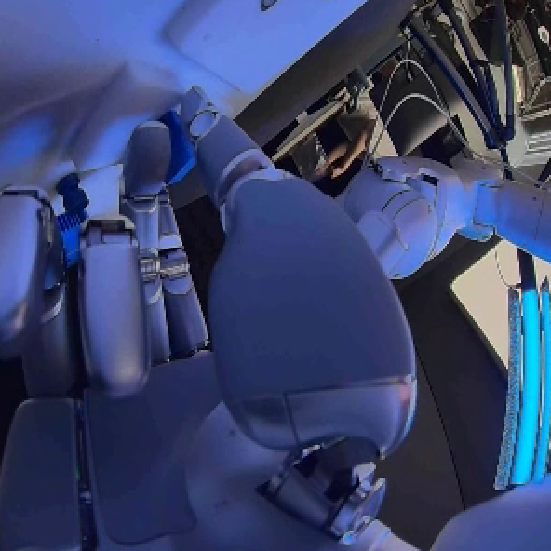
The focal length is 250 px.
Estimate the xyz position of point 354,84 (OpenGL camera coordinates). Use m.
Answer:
(0.461, 0.769, -1.157)

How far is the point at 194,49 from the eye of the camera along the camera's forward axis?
0.077 metres

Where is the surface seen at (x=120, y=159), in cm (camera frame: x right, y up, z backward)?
(-8.1, 4.8, -10.8)

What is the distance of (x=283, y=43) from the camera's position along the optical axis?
12.9 centimetres

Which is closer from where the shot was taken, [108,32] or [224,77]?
[108,32]

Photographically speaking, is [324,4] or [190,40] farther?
[324,4]

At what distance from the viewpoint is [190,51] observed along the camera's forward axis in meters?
0.076

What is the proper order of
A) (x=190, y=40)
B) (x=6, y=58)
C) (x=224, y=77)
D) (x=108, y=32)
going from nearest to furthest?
1. (x=6, y=58)
2. (x=108, y=32)
3. (x=190, y=40)
4. (x=224, y=77)

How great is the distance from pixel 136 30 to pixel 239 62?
0.217 ft

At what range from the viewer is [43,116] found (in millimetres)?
52

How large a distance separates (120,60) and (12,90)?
0.130 ft

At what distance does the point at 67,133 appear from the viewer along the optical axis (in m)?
0.070

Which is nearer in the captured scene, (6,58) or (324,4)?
(6,58)

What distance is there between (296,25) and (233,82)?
48mm

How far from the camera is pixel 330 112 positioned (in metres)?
1.336

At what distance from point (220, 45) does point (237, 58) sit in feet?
0.072

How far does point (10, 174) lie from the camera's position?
0.056m

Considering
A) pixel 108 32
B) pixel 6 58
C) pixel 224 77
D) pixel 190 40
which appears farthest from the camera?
pixel 224 77

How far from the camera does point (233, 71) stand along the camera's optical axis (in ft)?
0.377

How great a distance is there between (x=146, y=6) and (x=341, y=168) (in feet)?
6.500

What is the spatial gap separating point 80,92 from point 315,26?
153 millimetres

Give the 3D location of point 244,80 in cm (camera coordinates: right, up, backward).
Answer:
(-1.5, 9.7, -13.6)

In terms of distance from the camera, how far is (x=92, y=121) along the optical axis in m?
0.074
